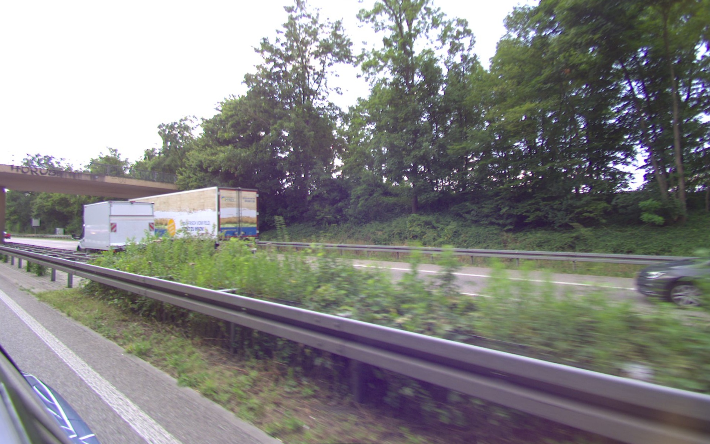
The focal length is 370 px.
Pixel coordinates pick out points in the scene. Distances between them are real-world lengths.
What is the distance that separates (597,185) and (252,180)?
25944mm

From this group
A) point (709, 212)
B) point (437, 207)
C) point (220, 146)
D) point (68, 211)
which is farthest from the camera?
point (68, 211)

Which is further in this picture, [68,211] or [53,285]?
[68,211]

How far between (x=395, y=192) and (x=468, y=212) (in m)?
8.63

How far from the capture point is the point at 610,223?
57.1 ft

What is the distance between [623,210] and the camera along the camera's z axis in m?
16.9

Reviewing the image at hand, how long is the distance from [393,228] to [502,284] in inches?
489

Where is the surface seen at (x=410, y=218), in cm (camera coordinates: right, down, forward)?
(371, -11, 2251)

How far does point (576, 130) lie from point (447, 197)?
7.83 m

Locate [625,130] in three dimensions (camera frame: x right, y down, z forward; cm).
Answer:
(1398, -442, 1865)

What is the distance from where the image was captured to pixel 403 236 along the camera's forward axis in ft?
73.9

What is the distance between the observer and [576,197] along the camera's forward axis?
17.8 m

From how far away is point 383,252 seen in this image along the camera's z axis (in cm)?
2127

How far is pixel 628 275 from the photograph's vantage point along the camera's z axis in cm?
1255

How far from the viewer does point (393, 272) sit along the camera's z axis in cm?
1447

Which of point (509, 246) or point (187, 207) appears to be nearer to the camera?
point (509, 246)

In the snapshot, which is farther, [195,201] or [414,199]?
[414,199]

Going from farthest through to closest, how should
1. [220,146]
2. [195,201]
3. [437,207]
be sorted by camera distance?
[220,146] → [437,207] → [195,201]

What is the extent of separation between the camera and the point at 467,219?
2181cm

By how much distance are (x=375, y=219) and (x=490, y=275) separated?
13.6 meters

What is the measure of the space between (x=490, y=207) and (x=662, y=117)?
8167 millimetres

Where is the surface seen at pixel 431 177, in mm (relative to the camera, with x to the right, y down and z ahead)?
(5067, -2636, 22809)

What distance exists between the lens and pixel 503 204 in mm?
20202
